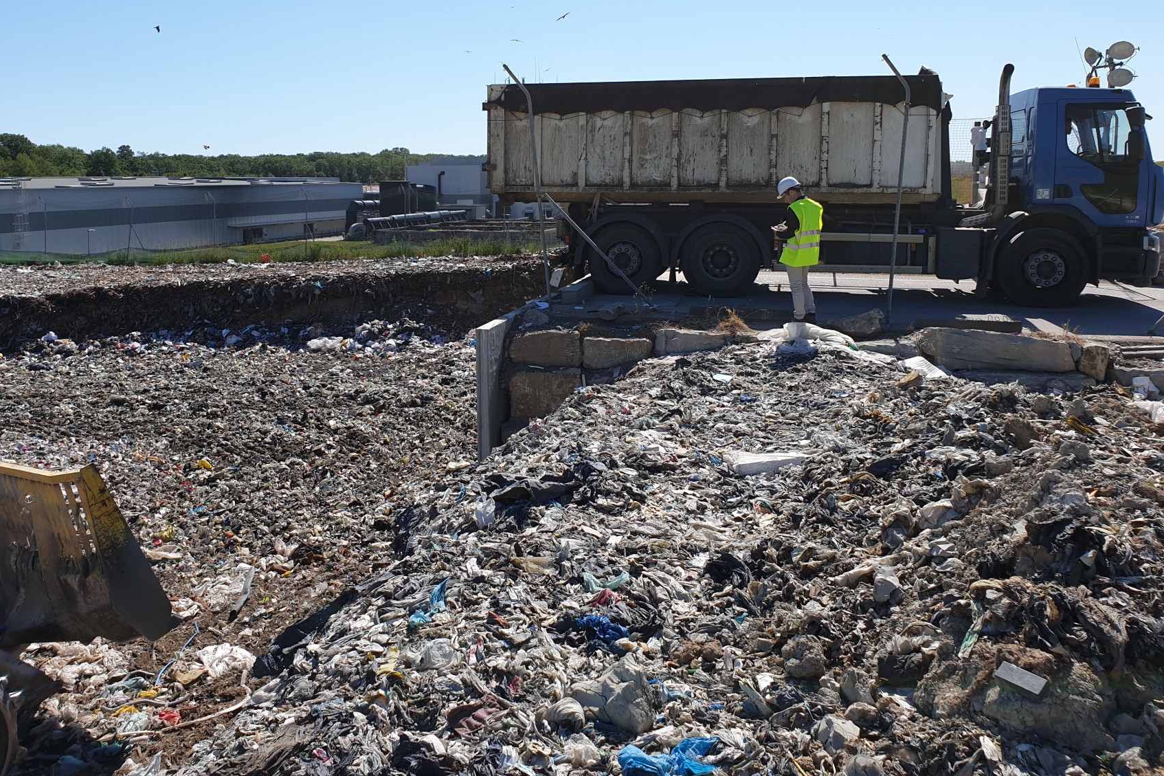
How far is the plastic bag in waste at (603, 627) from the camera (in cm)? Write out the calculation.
Edge pixels: (576, 621), (629, 634)
Actual span ≈ 21.7 cm
Span in the image = √((629 - 576)² + (634 - 621)²) = 55 px
Focal length ≈ 900 px
Distance = focal length · actual span / span in the image = 900 · 21.7 / 55 = 355.1 cm
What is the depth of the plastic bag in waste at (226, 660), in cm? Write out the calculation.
Edge pixels: (203, 666), (254, 655)
Actual span ≈ 28.8 cm
Span in the image = √((254 - 203)² + (666 - 655)²) = 52 px
Distance = focal length · actual span / span in the image = 900 · 28.8 / 52 = 498.5 cm
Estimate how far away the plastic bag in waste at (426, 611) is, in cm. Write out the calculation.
Edge pixels: (446, 587), (408, 631)
Actual span ≈ 25.8 cm
Span in the image = √((446 - 408)² + (631 - 587)²) = 58 px
Distance = focal length · actual span / span in the image = 900 · 25.8 / 58 = 400.3 cm
